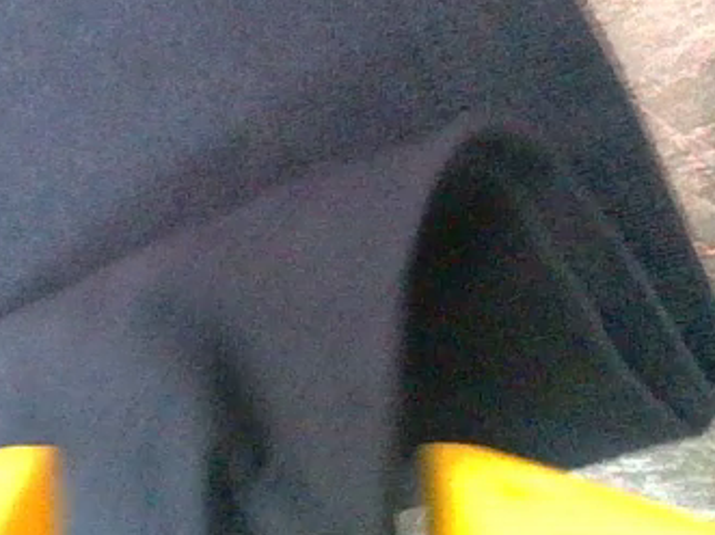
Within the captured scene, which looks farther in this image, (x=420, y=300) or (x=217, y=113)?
(x=217, y=113)

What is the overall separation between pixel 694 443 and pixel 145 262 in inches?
3.43

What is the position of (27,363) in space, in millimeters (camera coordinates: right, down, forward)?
(-64, 19, 159)

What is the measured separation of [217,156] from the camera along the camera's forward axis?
0.478 ft

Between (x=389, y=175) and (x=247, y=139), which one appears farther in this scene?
(x=247, y=139)

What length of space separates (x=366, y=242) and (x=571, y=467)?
4.2 centimetres

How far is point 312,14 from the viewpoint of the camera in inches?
5.24

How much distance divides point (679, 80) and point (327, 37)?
0.051 meters

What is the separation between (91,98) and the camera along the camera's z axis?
0.512 ft

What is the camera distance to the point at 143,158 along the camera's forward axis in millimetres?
153

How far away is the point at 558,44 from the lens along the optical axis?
4.66 inches

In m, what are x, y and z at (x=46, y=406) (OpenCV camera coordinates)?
(-0.057, 0.026, 0.152)

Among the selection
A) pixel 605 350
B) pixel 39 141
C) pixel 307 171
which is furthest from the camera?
pixel 39 141

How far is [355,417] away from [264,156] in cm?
5.6

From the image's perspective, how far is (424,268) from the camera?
0.400ft

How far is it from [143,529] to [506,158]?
0.084m

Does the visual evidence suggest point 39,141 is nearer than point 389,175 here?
No

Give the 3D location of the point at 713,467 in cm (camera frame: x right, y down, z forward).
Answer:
(4.6, 2.5, 12.1)

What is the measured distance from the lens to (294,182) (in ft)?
0.443

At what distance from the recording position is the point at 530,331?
117 mm

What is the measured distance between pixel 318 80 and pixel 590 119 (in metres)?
0.042

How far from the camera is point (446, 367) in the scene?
0.123m

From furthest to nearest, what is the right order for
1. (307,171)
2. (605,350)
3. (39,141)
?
(39,141) → (307,171) → (605,350)
